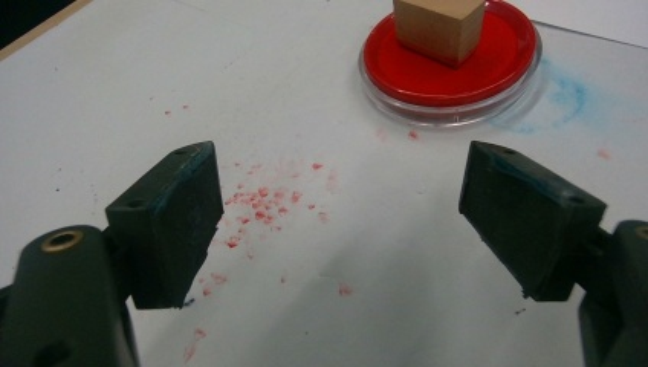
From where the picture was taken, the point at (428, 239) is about 122 mm away.
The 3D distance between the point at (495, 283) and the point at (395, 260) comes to 33 mm.
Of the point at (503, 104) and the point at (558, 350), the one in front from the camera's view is the point at (558, 350).
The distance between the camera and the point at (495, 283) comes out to 109 mm.
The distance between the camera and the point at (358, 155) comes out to 150 mm.
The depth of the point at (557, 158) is 127 mm.
